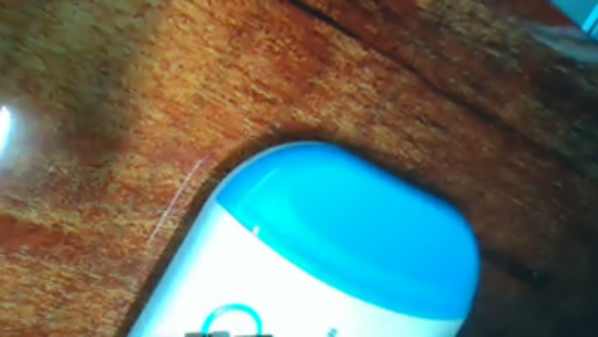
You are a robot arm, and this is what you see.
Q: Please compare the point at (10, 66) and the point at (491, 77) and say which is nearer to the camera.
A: The point at (10, 66)
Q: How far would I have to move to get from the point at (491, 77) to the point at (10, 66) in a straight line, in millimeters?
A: Approximately 222 millimetres
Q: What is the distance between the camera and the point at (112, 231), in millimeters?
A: Approximately 339 millimetres
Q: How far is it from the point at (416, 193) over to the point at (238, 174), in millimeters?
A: Approximately 87 millimetres
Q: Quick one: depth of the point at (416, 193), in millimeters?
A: Approximately 382 millimetres
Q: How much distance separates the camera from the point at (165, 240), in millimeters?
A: Approximately 353 millimetres
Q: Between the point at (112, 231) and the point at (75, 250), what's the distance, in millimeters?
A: Approximately 16 millimetres
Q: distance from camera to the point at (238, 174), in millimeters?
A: Approximately 342 millimetres
